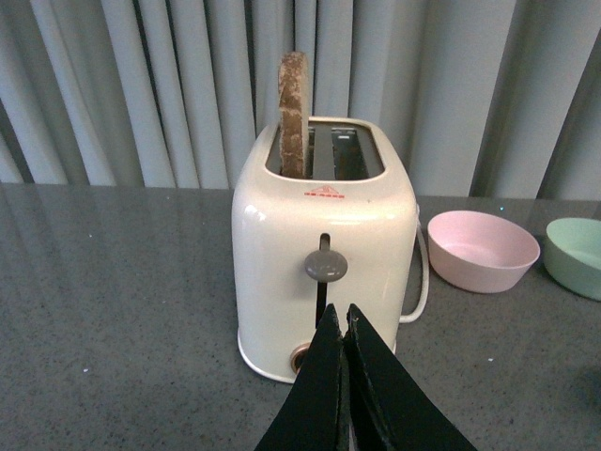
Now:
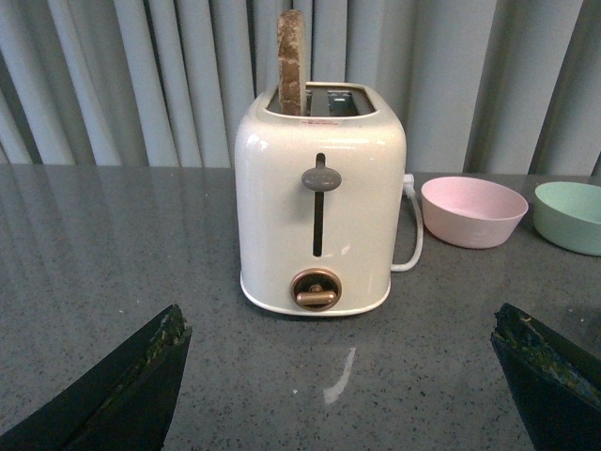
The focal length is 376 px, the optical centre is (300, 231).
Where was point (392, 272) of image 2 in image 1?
[396, 323]
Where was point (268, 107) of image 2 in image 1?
[268, 160]
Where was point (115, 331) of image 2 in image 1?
[105, 397]
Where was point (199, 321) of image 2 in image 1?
[194, 385]
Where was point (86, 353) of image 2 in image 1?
[74, 427]
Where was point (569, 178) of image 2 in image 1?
[579, 204]
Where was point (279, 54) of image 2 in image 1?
[280, 106]
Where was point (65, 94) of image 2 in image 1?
[56, 113]
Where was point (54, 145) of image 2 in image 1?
[46, 164]
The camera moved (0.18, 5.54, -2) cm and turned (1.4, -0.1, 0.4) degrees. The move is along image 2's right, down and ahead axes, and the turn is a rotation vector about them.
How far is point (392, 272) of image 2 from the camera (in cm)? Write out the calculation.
In image 1: (396, 323)
Lens distortion: small
With the camera's turn undone = (396, 323) rotated by (-1.4, 0.1, -0.4) degrees = (398, 332)
Disparity in y = 332 - 272 = 60 px
Pixels from centre = 332 - 231 = 101 px
Depth = (focal length * move down - pixels from centre * move ahead) / disparity = (376 * 5.54 - 101 * (-2)) / 60 = (2083.04 - (-202)) / 60 = 2285.04 / 60 = 38.1 cm
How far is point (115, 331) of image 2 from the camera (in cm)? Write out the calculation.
In image 1: (105, 397)
Lens distortion: small
With the camera's turn undone = (105, 397) rotated by (-1.4, 0.1, -0.4) degrees = (105, 409)
Disparity in y = 409 - 331 = 78 px
Pixels from centre = 409 - 231 = 178 px
Depth = (focal length * move down - pixels from centre * move ahead) / disparity = (376 * 5.54 - 178 * (-2)) / 78 = (2083.04 - (-356)) / 78 = 2439.04 / 78 = 31.3 cm
